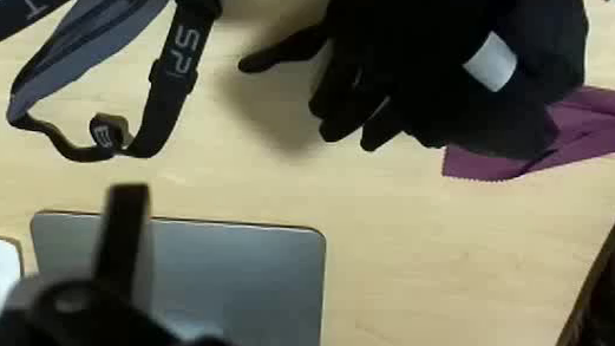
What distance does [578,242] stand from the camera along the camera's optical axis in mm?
697

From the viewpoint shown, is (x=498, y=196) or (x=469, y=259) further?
(x=469, y=259)

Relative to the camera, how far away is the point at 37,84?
0.586m

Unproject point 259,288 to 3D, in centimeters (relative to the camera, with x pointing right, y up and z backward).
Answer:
(-4.2, -9.8, -74.1)

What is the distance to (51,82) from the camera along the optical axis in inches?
23.07

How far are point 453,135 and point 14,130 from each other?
329 mm

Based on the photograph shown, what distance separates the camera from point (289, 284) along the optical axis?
0.735m

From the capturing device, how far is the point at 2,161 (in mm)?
668

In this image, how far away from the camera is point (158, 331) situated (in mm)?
109

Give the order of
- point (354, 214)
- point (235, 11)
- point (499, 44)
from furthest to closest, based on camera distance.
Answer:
point (354, 214)
point (235, 11)
point (499, 44)

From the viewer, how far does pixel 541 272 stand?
720 millimetres

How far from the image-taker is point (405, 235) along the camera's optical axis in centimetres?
70.0

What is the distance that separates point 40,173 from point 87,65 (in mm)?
135

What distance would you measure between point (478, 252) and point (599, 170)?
0.115m

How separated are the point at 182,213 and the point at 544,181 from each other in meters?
0.278

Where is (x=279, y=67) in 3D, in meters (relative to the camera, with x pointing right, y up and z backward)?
(-0.020, 0.073, -0.601)

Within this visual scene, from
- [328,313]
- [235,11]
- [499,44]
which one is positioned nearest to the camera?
[499,44]

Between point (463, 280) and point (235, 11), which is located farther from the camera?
point (463, 280)

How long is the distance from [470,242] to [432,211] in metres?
0.044

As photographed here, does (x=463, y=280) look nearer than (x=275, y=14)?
No

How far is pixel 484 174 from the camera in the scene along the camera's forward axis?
0.653m

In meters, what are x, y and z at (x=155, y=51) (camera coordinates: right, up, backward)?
(-0.107, 0.085, -0.598)
